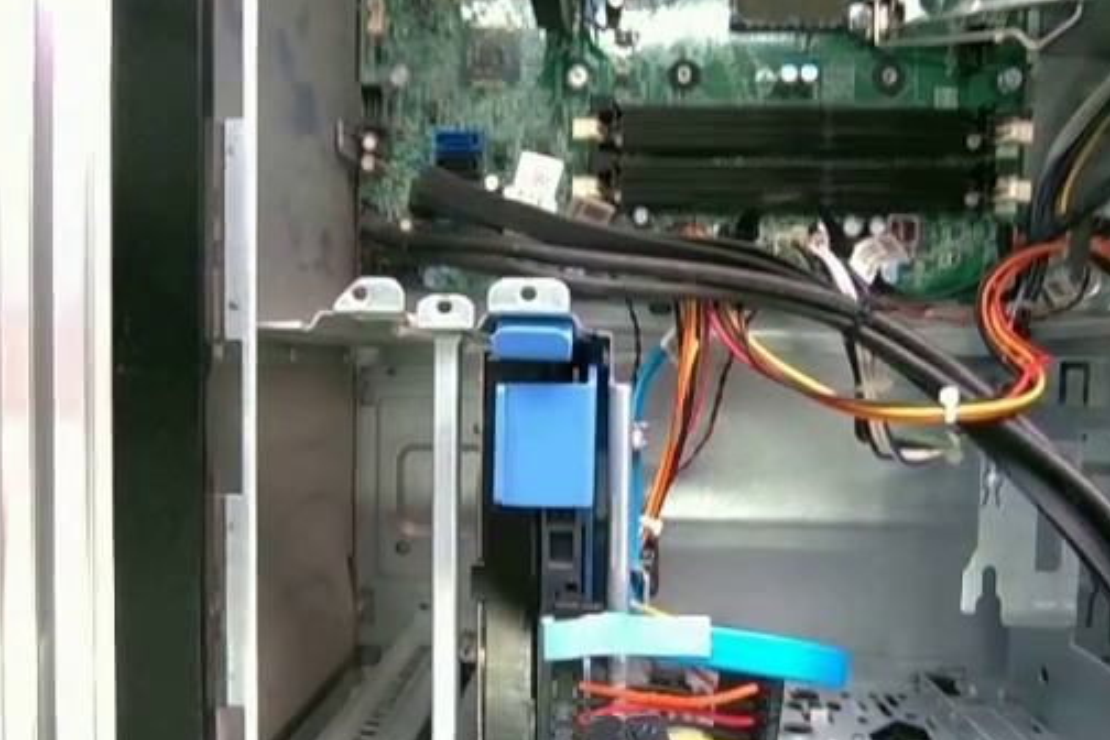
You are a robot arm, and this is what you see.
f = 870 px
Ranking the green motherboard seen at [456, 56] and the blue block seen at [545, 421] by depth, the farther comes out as the green motherboard.
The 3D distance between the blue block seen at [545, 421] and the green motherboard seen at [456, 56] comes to 19.4 cm.
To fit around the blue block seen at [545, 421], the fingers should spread 2.1 cm.
